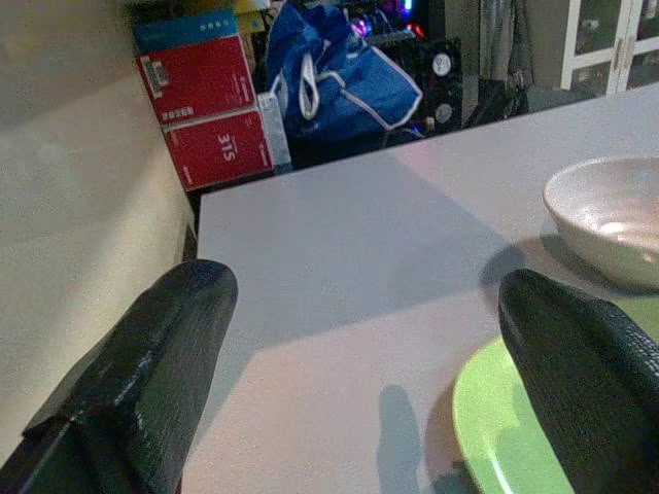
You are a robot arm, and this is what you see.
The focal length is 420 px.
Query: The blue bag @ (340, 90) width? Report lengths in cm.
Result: Around 27 centimetres.
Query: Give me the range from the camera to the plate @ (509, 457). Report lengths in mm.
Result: Around 206 millimetres.
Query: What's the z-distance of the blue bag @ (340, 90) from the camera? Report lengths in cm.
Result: Around 74 centimetres.
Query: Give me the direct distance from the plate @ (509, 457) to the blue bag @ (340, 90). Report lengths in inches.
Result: Around 26 inches.
